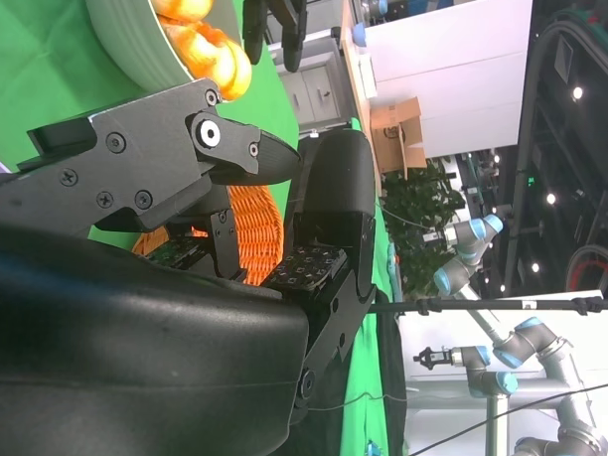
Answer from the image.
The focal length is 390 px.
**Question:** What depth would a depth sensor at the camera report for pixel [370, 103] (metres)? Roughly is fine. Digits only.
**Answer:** 2.6

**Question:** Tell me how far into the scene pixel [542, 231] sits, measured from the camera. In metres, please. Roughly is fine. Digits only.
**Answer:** 5.2

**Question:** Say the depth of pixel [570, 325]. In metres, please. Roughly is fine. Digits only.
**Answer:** 1.7

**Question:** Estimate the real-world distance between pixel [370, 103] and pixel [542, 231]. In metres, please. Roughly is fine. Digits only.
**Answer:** 4.0

